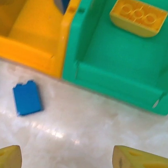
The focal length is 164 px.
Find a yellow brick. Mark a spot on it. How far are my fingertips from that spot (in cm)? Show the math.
Where the fingertips would meet: pixel (67, 153), depth: about 9.3 cm
Yellow brick: pixel (139, 14), depth: about 20.8 cm
Forward = object depth - fingertip depth = 20.8 - 9.3 = 11.5 cm
Right of the fingertips: about 9.3 cm
Down from the fingertips: about -13.5 cm
Straight-line distance = sqrt(forward^2 + right^2 + down^2) = sqrt(11.5^2 + 9.3^2 + (-13.5)^2) = 20.0 cm
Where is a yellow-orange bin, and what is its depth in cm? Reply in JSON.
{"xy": [20, 48], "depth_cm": 19.3}
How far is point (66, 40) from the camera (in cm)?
16.2
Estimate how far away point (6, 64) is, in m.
0.241
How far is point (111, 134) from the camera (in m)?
0.201
